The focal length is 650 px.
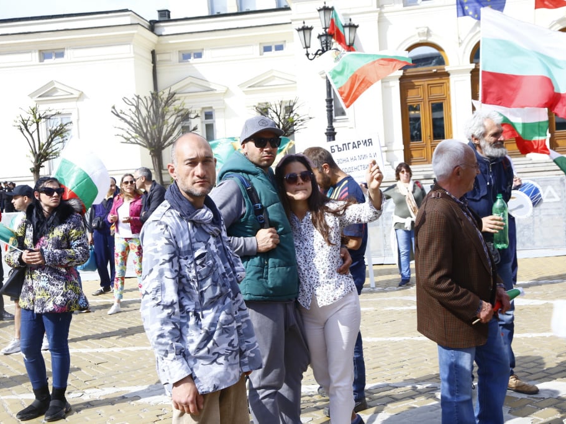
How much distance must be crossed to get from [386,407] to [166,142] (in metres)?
29.2

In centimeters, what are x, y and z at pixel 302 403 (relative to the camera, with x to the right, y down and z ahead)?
(16, 156, 526)

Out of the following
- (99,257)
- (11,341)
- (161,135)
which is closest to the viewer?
(11,341)

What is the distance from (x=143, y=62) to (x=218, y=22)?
5058 mm

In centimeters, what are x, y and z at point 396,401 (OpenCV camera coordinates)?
(91, 151, 513)

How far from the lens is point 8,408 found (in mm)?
5629

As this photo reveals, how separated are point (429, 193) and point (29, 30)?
3834 centimetres

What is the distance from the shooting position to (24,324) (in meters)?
5.34

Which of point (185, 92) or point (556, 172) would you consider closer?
point (556, 172)

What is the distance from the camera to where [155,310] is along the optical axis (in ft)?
9.13

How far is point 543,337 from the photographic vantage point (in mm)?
6722

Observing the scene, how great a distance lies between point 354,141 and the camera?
9.86 metres

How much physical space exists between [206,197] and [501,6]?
4376mm

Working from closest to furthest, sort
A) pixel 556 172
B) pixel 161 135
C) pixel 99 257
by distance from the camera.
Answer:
pixel 99 257
pixel 556 172
pixel 161 135

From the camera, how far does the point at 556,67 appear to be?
5231 millimetres

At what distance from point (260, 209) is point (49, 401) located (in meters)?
2.99

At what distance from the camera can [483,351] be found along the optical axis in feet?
12.7

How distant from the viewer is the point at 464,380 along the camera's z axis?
11.8 feet

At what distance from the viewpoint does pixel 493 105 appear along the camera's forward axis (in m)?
5.26

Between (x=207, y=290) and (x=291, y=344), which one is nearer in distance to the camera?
(x=207, y=290)

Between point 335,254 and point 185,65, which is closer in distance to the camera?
point 335,254

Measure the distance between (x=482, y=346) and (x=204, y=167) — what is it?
6.56 ft

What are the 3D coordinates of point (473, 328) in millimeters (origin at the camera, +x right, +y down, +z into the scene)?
(1064, 650, 3591)
